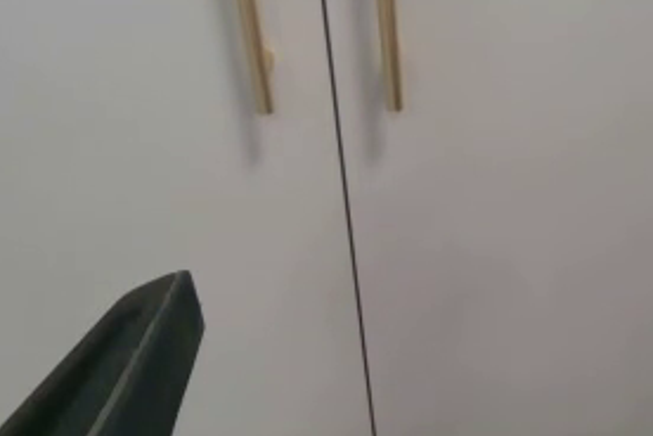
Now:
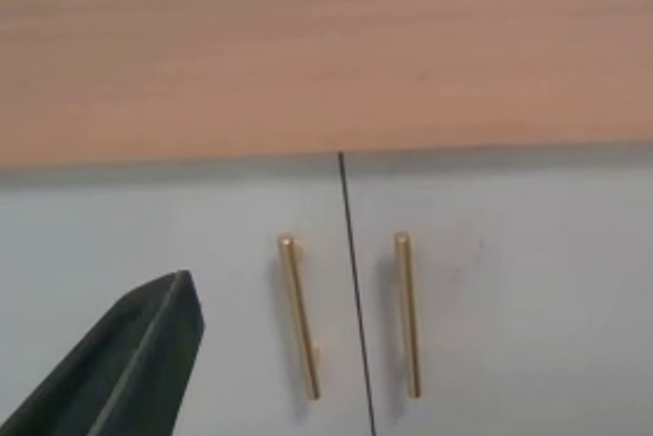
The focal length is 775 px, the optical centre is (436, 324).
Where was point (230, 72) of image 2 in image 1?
out of view
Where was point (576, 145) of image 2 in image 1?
out of view
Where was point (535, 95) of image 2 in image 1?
out of view
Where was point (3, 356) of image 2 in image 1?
out of view
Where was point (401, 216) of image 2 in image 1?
out of view
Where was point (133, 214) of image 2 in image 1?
out of view
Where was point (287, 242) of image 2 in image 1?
out of view
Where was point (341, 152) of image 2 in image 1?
out of view
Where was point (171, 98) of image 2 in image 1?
out of view
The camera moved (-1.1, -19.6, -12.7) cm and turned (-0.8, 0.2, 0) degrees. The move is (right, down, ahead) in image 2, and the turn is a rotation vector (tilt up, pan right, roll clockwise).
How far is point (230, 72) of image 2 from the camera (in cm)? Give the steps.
In image 1: out of view, so can't triangulate
Depth by eye ≈ 58.5 cm
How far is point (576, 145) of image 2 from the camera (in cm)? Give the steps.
In image 1: out of view, so can't triangulate
Depth by eye ≈ 50.2 cm
